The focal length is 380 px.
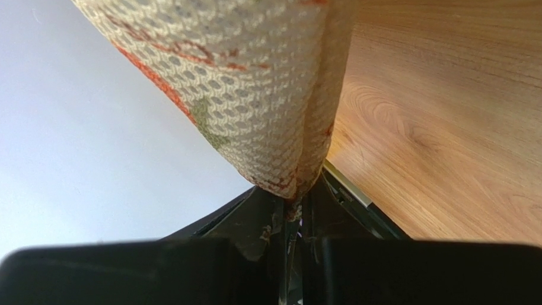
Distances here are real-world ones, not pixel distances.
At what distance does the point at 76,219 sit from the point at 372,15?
2.345 ft

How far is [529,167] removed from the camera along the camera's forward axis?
11.6 cm

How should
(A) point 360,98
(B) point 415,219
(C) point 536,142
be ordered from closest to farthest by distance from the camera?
(C) point 536,142 < (A) point 360,98 < (B) point 415,219

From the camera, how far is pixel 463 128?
0.136 meters

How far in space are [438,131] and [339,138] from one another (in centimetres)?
18.4

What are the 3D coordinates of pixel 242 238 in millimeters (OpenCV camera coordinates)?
(-6, 17, 80)

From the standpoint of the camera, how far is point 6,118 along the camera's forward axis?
0.607 meters

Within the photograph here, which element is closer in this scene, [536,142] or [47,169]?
[536,142]

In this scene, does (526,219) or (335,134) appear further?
(335,134)

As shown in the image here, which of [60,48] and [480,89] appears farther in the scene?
[60,48]

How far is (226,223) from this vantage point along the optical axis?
91 millimetres

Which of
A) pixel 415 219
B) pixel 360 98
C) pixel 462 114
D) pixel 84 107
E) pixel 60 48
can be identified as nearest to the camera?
pixel 462 114

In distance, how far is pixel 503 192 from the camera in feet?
0.462

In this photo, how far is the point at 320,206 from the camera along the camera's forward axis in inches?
3.91

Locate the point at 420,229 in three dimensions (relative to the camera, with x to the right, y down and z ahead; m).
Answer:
(0.117, 0.060, 0.294)

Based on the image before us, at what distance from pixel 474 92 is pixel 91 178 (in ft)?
2.269

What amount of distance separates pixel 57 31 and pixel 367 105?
53.8 centimetres

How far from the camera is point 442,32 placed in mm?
110

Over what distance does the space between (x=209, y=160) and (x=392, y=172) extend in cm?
52.7

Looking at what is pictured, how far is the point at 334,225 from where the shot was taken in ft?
0.284

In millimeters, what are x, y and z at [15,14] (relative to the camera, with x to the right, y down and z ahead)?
(-359, -195, 549)

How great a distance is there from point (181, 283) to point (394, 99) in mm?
161

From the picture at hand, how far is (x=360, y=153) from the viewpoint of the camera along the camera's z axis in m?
0.307
